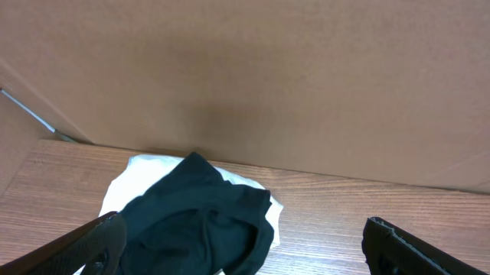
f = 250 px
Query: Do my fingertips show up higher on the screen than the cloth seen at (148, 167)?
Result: no
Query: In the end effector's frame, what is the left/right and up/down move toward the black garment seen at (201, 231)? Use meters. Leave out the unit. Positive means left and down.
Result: +0.058, +0.185
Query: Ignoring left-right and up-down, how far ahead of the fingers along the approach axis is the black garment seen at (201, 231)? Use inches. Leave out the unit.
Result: 6.7
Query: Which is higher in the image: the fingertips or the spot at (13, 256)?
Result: the fingertips
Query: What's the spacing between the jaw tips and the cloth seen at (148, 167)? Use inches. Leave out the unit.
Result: 13.8
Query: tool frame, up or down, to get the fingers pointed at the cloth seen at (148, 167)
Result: down
